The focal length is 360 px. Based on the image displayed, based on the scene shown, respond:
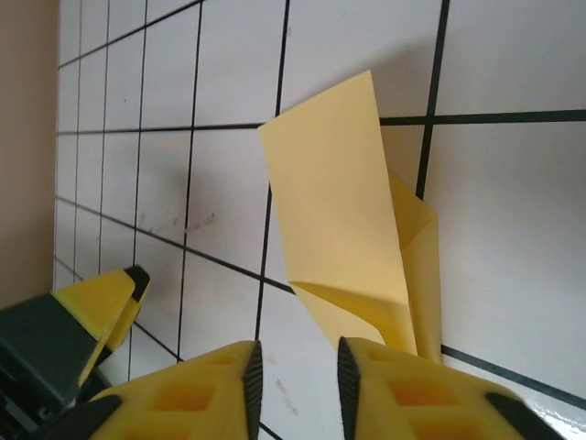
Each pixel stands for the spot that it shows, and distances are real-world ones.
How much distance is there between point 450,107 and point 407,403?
12.8 centimetres

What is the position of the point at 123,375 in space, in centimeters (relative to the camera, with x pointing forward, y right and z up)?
(41.1, -19.4, -17.3)

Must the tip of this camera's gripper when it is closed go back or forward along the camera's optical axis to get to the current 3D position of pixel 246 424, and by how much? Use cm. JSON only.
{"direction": "back", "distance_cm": 1.7}

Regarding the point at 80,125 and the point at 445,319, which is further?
the point at 80,125

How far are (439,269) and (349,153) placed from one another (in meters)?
0.064

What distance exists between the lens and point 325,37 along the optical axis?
0.200 metres

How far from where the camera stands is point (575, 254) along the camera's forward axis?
0.415 feet

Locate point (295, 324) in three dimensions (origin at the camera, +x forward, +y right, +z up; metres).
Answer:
(0.222, 0.002, -0.061)

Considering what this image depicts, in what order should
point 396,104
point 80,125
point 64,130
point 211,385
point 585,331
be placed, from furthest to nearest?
1. point 64,130
2. point 80,125
3. point 396,104
4. point 585,331
5. point 211,385

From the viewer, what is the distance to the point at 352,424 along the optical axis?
0.264ft

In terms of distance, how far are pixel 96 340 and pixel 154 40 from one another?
280 millimetres

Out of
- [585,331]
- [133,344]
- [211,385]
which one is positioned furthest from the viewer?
[133,344]

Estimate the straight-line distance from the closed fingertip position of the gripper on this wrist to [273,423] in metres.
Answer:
0.174

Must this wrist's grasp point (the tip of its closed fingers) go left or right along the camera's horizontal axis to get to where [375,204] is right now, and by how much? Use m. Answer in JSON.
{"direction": "right", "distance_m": 0.032}

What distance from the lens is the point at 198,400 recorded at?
72 millimetres

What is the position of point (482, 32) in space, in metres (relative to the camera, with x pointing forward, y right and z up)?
(0.145, 0.077, 0.078)

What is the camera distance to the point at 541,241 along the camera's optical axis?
0.438 ft

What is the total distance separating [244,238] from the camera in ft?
0.832

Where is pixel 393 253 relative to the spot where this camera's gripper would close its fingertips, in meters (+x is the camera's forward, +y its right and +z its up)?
(0.054, 0.039, 0.022)

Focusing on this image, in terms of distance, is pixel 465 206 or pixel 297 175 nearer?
pixel 465 206

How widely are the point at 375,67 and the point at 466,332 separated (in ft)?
0.429

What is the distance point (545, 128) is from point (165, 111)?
0.295 metres

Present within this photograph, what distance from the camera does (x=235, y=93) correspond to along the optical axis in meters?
0.256

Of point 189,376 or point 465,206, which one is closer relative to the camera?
point 189,376

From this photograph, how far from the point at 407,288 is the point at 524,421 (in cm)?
10.1

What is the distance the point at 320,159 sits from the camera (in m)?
0.174

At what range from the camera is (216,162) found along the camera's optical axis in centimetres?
27.4
